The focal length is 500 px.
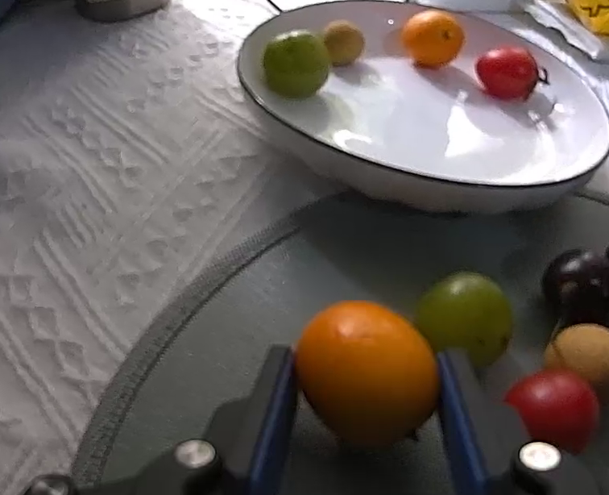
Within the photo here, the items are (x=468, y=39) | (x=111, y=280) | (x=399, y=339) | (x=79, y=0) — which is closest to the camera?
(x=399, y=339)

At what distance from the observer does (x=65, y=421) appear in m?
0.126

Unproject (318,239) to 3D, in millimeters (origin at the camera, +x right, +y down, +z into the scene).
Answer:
(5, -3, 177)

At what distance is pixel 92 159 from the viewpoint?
198 mm

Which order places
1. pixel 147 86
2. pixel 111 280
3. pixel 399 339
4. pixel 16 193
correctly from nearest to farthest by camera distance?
pixel 399 339 < pixel 111 280 < pixel 16 193 < pixel 147 86

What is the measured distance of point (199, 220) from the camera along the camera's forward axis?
18.1 centimetres

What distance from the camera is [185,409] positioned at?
13.2 centimetres

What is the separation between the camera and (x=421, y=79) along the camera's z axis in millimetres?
249

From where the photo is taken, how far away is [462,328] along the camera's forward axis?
5.08 inches

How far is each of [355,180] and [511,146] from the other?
9.6cm

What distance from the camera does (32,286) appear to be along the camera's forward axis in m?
0.154

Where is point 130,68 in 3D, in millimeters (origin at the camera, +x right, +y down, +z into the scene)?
(-99, -98, 250)

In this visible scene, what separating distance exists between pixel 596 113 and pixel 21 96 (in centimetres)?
29.8

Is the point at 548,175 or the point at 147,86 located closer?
the point at 548,175

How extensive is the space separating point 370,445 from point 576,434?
0.177ft

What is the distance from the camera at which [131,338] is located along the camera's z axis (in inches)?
5.76

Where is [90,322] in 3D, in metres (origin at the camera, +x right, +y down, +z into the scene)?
(-0.070, 0.024, 0.148)

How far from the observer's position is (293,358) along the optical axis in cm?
11.6

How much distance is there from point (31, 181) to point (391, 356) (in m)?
0.164

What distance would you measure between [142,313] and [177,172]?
69 mm

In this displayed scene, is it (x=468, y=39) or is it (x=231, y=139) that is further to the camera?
(x=468, y=39)

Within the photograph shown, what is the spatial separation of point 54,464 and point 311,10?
0.809ft

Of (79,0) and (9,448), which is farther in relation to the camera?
(79,0)
